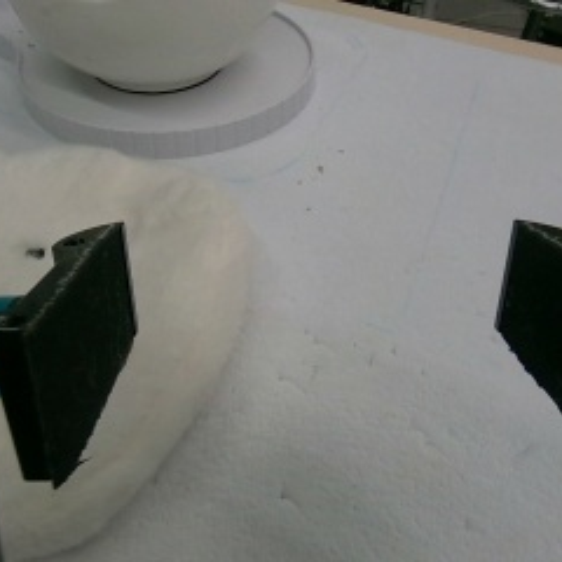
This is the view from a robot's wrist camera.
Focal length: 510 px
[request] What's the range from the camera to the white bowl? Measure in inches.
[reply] Its depth is about 8.7 in.
